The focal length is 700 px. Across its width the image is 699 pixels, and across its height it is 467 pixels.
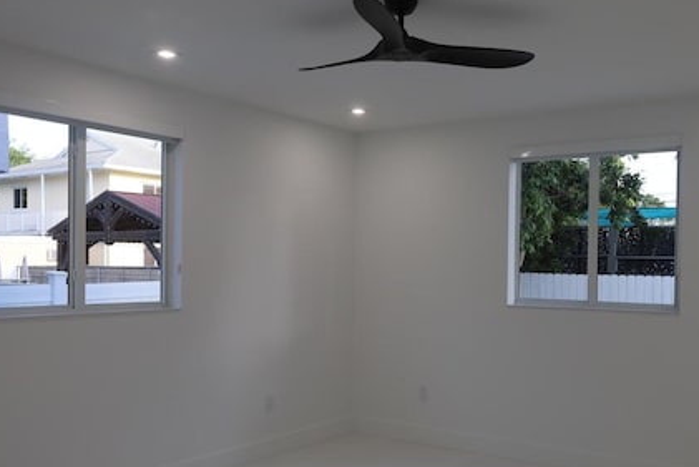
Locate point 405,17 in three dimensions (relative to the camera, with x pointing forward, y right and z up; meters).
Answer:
(3.09, 0.25, 0.93)

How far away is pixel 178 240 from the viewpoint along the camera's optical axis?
448 cm

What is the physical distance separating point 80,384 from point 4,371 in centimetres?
42

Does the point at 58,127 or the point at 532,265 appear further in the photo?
the point at 532,265

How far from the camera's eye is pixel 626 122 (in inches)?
178

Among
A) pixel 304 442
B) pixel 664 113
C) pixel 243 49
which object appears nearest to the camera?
pixel 243 49

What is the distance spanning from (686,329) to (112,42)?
3.66 meters

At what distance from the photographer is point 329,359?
18.0ft

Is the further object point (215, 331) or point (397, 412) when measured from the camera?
point (397, 412)

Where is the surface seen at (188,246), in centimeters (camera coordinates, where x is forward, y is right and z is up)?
(449, -100, -9)

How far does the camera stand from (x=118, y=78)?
416 cm

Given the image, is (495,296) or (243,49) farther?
(495,296)

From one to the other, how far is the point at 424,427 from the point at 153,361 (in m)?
2.15

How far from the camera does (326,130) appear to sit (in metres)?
5.53

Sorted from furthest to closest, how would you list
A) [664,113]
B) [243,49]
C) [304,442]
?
1. [304,442]
2. [664,113]
3. [243,49]

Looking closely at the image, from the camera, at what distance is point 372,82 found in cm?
418

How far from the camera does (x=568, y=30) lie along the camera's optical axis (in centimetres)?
319

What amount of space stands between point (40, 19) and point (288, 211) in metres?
2.24

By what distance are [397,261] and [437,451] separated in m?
1.49

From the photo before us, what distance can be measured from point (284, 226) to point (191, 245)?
0.84 m

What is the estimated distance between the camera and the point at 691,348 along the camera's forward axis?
4.19 m

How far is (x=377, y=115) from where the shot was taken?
5102 mm

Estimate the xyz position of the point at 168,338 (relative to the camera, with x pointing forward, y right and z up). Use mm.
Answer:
(4358, -1102, -645)
